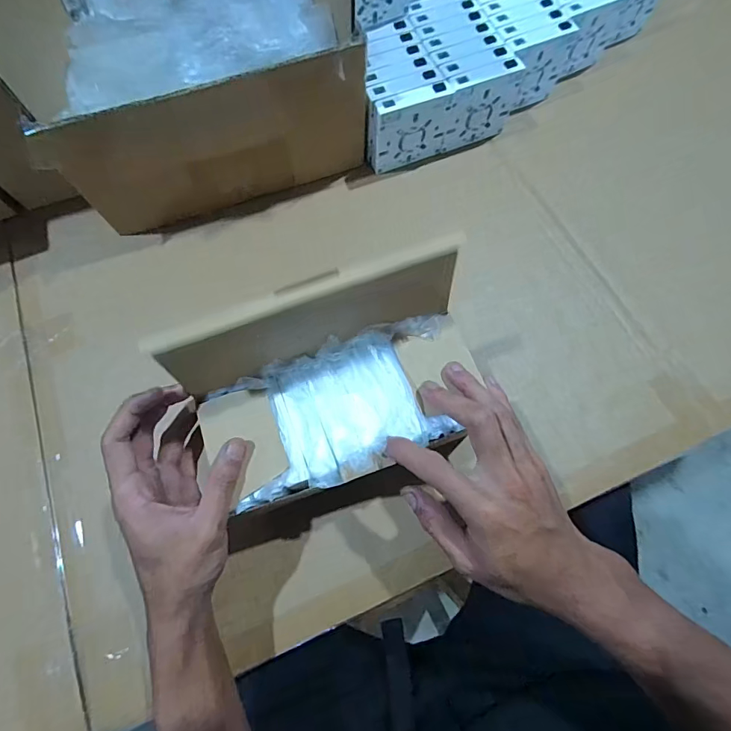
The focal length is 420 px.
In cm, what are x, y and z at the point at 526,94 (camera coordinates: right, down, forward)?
(20.1, -33.9, 51.8)

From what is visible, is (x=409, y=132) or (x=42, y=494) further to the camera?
(x=409, y=132)

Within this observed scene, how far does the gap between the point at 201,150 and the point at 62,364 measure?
0.267 meters

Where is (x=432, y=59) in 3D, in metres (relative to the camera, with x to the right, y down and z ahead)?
(0.073, -0.336, 0.447)

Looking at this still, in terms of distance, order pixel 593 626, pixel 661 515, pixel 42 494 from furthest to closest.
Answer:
pixel 661 515 > pixel 42 494 > pixel 593 626

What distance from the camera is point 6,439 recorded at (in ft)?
1.296

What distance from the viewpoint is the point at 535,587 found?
0.274 meters

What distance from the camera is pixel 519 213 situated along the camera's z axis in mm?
485

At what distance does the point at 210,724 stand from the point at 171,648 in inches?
2.24

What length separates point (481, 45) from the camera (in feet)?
1.497

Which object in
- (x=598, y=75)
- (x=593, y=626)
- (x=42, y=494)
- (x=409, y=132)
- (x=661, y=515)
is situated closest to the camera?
(x=593, y=626)

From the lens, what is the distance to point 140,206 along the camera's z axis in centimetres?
44.9

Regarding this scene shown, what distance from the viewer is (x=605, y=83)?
1.815ft

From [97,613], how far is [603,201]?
662 millimetres

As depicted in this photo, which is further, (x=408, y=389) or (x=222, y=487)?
(x=408, y=389)

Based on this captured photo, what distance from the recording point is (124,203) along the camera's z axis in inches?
17.27

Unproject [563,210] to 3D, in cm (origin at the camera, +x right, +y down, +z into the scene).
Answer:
(22.7, -18.0, 48.8)

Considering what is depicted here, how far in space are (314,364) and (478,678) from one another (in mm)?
332

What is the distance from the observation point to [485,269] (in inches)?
18.28

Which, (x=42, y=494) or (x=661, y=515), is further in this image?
(x=661, y=515)

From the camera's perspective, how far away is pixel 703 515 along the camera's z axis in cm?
106.1

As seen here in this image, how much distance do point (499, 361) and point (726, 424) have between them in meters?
0.210

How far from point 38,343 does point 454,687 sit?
1.755 ft
